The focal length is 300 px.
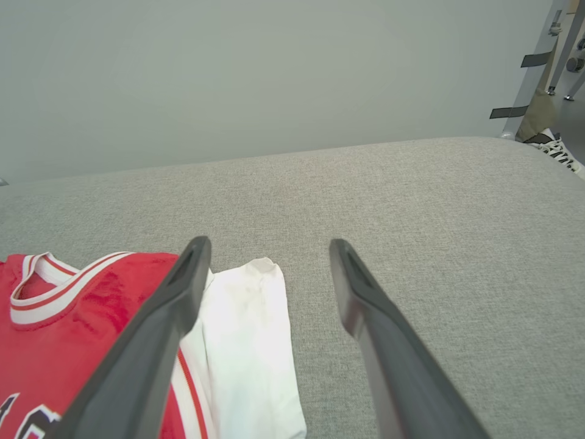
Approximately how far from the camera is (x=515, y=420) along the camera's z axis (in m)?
0.171

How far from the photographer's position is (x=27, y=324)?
7.88 inches

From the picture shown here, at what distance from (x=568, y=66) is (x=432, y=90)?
1.595 meters

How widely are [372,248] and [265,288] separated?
3.85 inches

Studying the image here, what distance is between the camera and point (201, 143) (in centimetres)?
61.8

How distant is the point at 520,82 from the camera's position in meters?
0.566

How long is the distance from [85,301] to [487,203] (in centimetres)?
35.4

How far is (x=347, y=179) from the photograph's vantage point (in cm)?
34.1

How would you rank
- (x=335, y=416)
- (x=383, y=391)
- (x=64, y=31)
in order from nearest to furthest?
(x=383, y=391) < (x=335, y=416) < (x=64, y=31)

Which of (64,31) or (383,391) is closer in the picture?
(383,391)

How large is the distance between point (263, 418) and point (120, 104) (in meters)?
0.608

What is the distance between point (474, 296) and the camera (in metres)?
0.226

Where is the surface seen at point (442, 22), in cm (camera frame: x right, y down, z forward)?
(23.8, -31.4, 49.1)

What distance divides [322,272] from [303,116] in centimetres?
42.4

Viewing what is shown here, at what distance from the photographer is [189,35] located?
1.568ft

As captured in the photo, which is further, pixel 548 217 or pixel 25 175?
pixel 25 175

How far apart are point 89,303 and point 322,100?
510 millimetres

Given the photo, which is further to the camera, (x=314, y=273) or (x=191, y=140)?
(x=191, y=140)

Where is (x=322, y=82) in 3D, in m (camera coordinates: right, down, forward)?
(0.052, -0.248, 0.545)

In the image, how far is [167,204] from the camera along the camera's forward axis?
0.323 meters

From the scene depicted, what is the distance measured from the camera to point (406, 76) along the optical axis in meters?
0.548

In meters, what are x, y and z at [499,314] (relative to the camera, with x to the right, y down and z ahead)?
(0.140, 0.065, 0.216)

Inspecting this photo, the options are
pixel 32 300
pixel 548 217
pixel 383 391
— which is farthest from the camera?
pixel 548 217
